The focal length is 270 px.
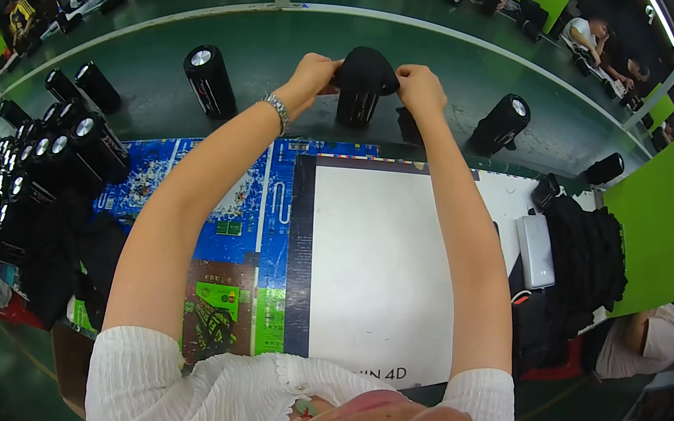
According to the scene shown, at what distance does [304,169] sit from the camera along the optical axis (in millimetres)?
412

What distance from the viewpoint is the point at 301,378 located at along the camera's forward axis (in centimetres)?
25.3

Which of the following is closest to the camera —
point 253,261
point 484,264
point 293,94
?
point 484,264

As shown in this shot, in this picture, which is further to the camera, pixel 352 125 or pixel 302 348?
pixel 352 125

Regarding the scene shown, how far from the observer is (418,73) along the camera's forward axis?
12.71 inches

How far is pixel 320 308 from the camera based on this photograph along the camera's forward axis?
340 mm

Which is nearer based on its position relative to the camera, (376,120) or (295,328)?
(295,328)

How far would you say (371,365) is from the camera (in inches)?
12.40

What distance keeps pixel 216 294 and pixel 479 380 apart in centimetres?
33.5

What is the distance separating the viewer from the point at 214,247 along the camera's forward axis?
0.351 meters

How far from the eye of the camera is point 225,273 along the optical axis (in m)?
0.339

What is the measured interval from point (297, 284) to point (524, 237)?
0.406 metres

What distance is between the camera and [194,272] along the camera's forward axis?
1.082 feet

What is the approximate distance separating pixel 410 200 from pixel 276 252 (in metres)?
0.222

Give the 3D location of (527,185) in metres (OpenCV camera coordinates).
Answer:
(0.414, -0.051, 0.463)

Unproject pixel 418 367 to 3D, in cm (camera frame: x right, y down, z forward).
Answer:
(12.0, 22.7, 32.1)

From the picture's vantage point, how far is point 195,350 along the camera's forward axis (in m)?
0.289

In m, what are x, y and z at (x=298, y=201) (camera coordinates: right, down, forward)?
(-0.057, -0.013, 0.392)

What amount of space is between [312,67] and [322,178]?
0.555 feet

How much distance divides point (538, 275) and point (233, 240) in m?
0.517

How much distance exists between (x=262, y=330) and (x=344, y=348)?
0.370 ft

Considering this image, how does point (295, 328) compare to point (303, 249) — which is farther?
point (303, 249)

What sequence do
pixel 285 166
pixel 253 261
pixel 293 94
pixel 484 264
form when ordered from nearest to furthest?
pixel 484 264, pixel 293 94, pixel 253 261, pixel 285 166
